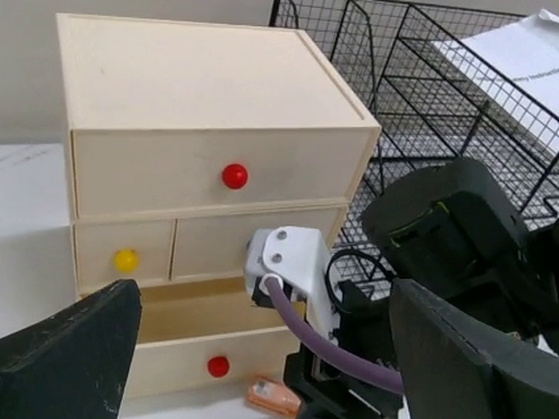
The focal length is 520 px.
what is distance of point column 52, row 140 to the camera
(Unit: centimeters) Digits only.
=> 69.8
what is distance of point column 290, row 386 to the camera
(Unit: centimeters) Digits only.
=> 32.1
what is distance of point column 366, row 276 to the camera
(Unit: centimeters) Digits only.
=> 61.6
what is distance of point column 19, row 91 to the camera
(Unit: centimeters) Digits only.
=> 65.4
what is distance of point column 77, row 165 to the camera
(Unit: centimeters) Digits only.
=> 33.9
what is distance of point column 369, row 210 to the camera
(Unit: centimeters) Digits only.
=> 29.4
